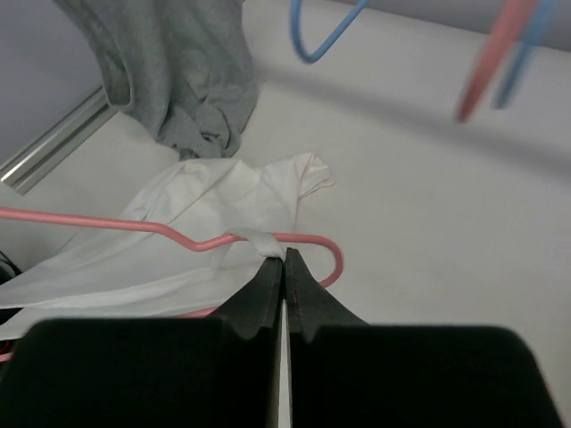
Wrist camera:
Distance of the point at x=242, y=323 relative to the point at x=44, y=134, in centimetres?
Close to 61.3 centimetres.
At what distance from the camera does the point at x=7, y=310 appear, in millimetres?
Around 378 millimetres.
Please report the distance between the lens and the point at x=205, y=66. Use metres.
Looks like 0.522 metres.
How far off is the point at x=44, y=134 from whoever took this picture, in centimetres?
It's about 53.9 centimetres away.
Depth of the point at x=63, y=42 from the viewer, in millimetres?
Approximately 585 millimetres.
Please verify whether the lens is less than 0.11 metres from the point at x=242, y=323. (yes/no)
yes
